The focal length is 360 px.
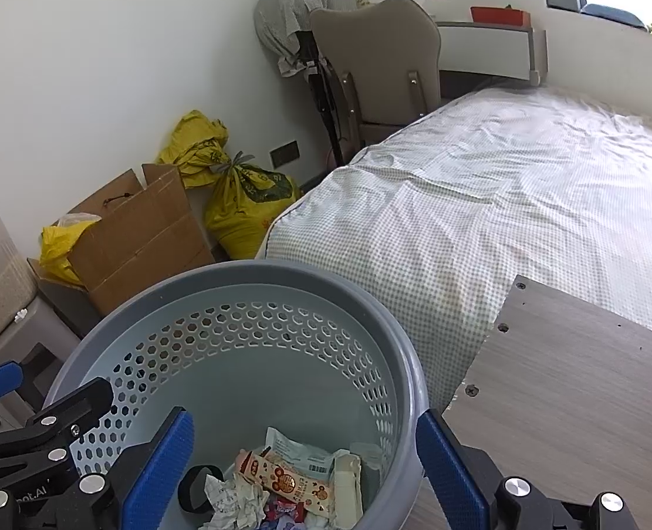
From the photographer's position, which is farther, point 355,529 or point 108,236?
point 108,236

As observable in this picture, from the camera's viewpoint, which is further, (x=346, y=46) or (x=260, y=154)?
(x=260, y=154)

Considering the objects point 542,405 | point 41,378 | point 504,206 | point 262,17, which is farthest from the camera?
point 262,17

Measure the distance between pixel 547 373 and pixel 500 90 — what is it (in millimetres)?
1272

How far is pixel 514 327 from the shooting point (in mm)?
224

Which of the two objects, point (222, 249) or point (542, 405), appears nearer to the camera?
point (542, 405)

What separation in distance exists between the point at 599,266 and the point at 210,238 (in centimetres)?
127.8

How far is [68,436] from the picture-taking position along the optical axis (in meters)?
0.10

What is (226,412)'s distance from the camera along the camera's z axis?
14.43 inches

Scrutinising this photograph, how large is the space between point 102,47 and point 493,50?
1.31 meters

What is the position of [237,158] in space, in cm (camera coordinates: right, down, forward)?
(-30.9, -38.9, 122.7)

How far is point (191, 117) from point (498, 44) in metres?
1.11

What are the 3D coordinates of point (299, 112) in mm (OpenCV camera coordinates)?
(-117, -725, 1596)

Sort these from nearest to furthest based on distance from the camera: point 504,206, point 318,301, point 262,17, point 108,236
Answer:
point 318,301, point 504,206, point 108,236, point 262,17

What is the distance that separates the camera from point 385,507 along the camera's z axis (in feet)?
0.43

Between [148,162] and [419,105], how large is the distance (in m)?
0.95

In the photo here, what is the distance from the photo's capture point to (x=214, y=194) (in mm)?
1297

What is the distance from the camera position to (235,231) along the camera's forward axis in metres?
1.28

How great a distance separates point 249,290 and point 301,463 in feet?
0.68

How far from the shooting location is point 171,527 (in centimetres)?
26.5

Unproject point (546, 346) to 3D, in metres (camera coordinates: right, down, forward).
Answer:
(0.149, 0.049, 0.206)

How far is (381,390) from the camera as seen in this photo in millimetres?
232

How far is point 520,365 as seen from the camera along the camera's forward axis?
20.0 cm
